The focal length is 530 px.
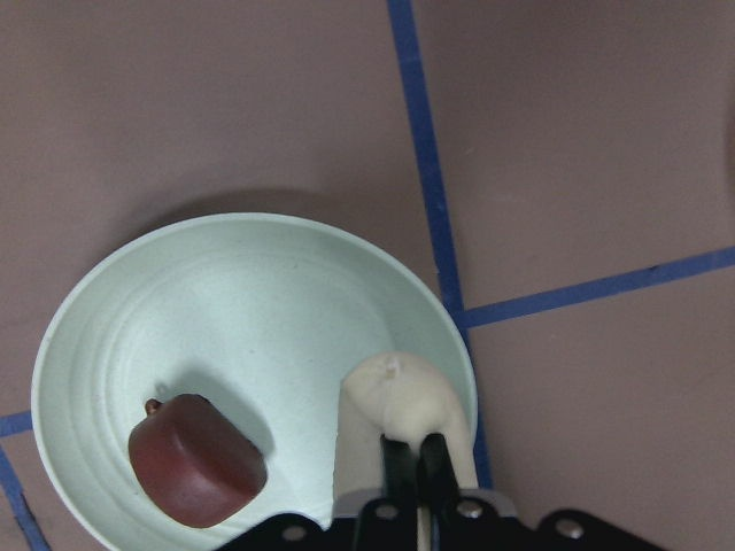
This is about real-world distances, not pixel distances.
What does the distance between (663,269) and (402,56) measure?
16.1cm

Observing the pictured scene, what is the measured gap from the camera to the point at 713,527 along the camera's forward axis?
310 millimetres

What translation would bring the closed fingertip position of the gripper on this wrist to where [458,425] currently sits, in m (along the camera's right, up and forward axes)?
(0.014, 0.013, 0.001)

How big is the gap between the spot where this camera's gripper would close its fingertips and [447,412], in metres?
0.02

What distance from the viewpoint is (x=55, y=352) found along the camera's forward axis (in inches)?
8.95

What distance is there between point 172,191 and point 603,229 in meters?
0.20

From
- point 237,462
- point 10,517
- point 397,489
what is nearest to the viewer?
point 397,489

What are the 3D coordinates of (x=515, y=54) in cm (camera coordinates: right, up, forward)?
(6.0, 9.3, 22.4)

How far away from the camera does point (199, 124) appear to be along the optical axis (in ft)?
0.74

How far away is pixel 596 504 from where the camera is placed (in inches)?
11.77

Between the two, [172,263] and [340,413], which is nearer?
[340,413]

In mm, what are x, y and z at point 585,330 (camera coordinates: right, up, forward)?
(106, -28, 266)

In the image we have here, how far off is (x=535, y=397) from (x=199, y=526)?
17.5 cm

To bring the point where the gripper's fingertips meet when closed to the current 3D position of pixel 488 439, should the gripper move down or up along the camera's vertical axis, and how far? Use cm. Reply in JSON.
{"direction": "down", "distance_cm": 2.9}

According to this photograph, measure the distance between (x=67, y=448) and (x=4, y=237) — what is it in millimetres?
101

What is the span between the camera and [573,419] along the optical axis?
28.1 cm

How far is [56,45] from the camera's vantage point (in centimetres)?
21.3

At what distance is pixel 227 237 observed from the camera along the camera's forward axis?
225 mm

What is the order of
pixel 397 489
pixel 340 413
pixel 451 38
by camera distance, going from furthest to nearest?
pixel 451 38
pixel 340 413
pixel 397 489

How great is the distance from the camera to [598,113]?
0.768 feet

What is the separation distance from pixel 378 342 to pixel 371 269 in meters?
0.04

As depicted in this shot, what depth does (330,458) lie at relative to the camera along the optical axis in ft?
0.90

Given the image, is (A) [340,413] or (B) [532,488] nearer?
(A) [340,413]

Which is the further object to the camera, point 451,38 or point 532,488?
point 532,488

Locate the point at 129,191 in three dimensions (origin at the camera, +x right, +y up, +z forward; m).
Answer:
(-0.106, 0.037, 0.232)

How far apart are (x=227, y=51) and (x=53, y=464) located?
0.654 feet

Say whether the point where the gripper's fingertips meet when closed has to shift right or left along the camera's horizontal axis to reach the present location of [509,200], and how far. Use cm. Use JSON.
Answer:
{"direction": "right", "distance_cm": 5.1}
